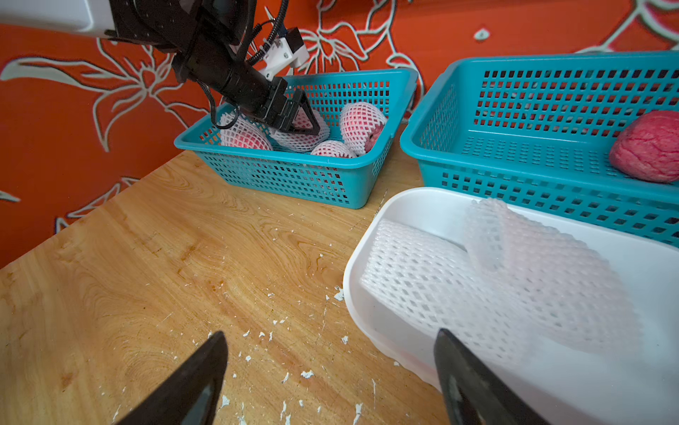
fingertips → the shallow white plastic tray at x=581, y=388 = 0.217 m.
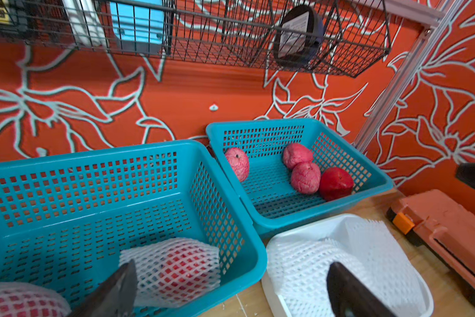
fingertips → the white tray at x=322, y=229 = 0.336 m.
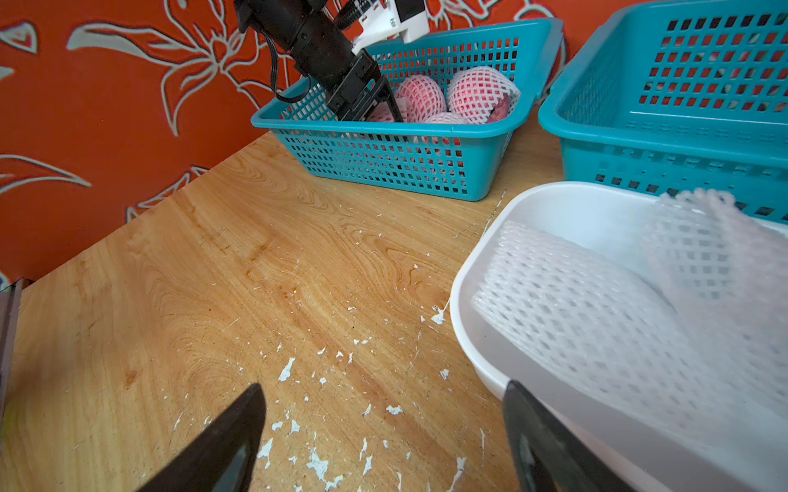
fingertips → the white tray at x=592, y=214 = 0.213 m.
